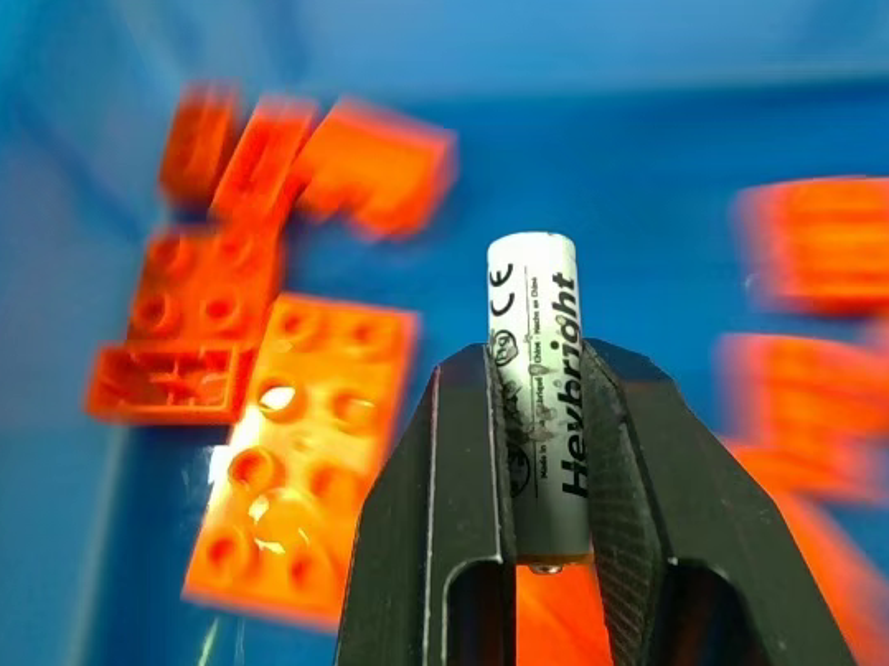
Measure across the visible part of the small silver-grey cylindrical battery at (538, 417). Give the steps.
True span ≈ 5.3 cm
Edge pixels: (531, 232), (544, 570)
Apparent span = sqrt((544 - 531)^2 + (570 - 232)^2) = 338 px
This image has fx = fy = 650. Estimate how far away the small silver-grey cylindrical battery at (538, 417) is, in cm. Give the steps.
Distance = focal length * true span / apparent span = 650 * 5.3 / 338 = 10.2 cm
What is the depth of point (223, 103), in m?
0.190
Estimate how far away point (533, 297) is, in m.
0.103
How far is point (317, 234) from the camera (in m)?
0.173
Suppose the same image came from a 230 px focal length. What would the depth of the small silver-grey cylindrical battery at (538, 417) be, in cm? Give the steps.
Distance = focal length * true span / apparent span = 230 * 5.3 / 338 = 3.6 cm
